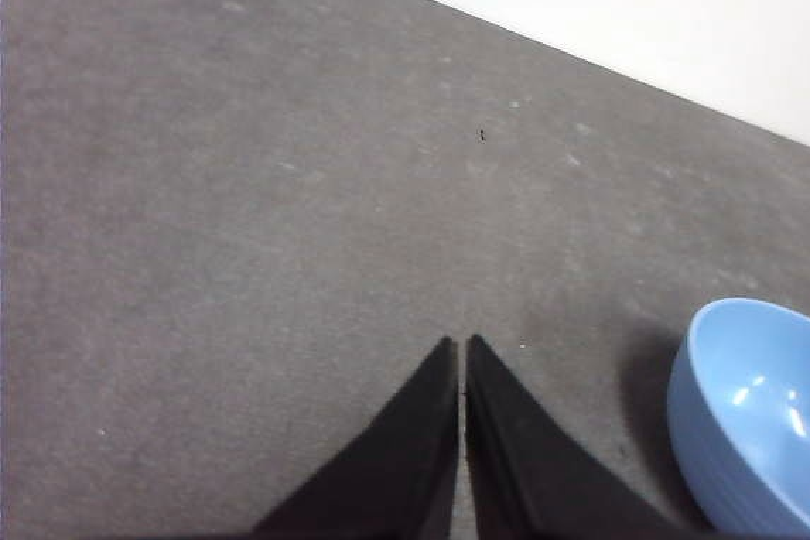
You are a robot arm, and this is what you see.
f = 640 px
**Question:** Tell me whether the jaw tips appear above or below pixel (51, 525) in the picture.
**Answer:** above

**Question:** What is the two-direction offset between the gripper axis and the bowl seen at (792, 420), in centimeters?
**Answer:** right by 15.8 centimeters and down by 13.7 centimeters

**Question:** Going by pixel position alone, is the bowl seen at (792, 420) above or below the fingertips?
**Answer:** below

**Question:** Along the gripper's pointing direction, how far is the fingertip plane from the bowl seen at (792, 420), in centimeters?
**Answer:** roughly 15.0 centimeters

